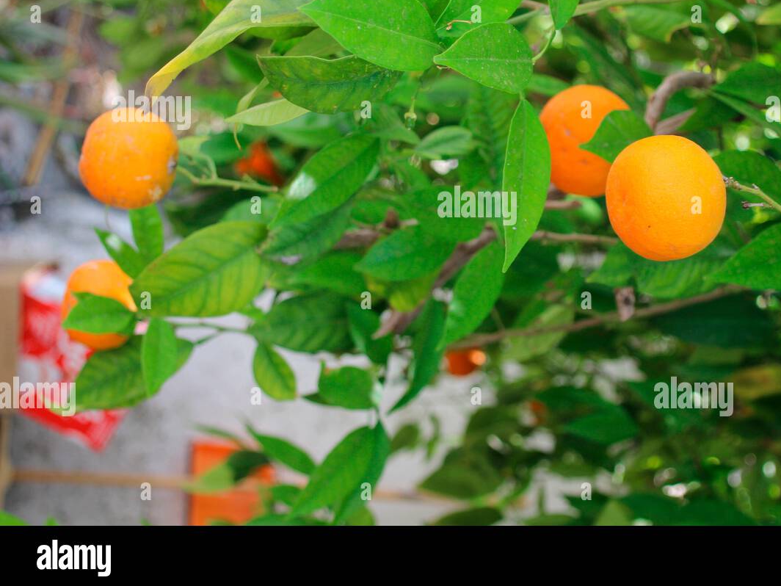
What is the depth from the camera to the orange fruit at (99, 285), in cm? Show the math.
Opposite edges: (99, 259), (99, 351)
Actual size across the line of sight ≈ 6.4 cm
Apparent size = 351 − 259 = 92 px
Focal length ≈ 800 px
Depth = focal length × actual size / apparent size = 800 × 6.4 / 92 = 55.7 cm
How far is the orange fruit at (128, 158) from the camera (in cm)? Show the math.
Opposite edges: (128, 106), (128, 210)
Actual size across the line of sight ≈ 6.3 cm
Apparent size = 210 − 106 = 104 px
Depth = focal length × actual size / apparent size = 800 × 6.3 / 104 = 48.5 cm
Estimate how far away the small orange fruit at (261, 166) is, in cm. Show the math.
Opposite edges: (233, 167), (278, 167)
Actual size across the line of sight ≈ 5.2 cm
Apparent size = 278 − 233 = 45 px
Depth = focal length × actual size / apparent size = 800 × 5.2 / 45 = 92.4 cm
